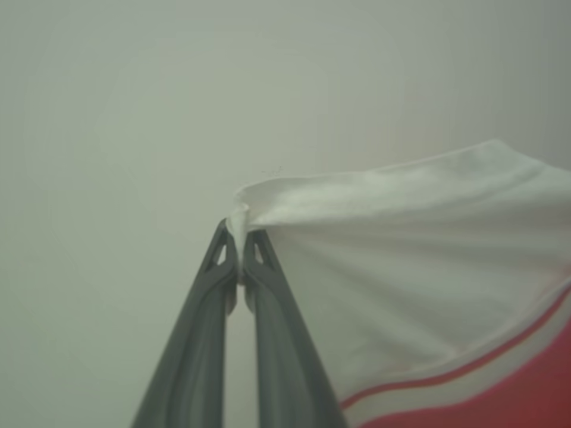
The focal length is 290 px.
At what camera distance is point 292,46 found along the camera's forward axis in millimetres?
354

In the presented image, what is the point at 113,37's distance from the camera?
0.268 metres

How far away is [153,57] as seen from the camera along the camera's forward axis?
0.926ft

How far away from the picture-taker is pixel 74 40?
0.262m

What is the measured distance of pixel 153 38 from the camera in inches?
10.95

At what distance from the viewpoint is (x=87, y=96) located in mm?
273

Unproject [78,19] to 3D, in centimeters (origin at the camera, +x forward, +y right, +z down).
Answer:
(26.0, -20.9, -19.8)

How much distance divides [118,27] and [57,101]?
0.098 meters

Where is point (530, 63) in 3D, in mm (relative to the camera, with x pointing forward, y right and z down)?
(325, 263, -162)

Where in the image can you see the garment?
(406,255)

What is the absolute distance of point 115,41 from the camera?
269mm

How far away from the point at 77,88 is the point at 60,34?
0.189 ft

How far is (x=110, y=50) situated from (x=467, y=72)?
377 mm

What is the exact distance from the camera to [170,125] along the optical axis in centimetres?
30.9
